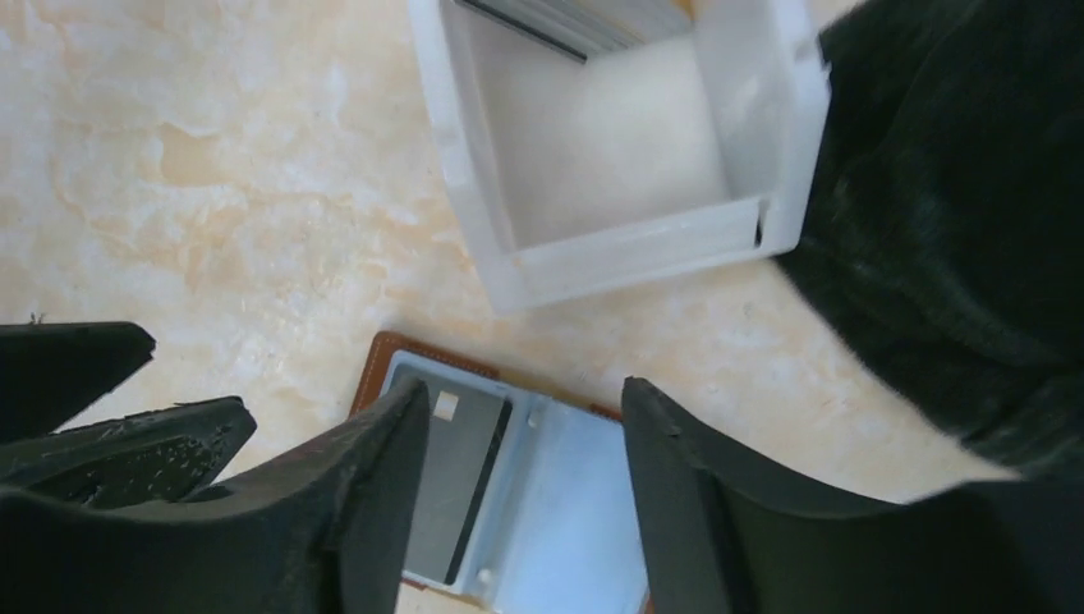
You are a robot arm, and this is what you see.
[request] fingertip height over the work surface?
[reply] 9.9 cm
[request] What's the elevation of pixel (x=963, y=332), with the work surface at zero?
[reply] 5.3 cm
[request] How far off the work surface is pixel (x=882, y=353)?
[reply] 2.6 cm
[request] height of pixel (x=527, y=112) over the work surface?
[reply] 0.0 cm
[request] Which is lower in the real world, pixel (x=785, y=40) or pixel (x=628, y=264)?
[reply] pixel (x=628, y=264)
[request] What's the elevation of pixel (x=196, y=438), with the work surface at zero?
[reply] 12.4 cm
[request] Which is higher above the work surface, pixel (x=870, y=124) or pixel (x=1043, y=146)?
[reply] pixel (x=1043, y=146)
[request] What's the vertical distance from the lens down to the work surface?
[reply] 24.7 cm
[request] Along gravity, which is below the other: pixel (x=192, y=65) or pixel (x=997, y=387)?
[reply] pixel (x=192, y=65)
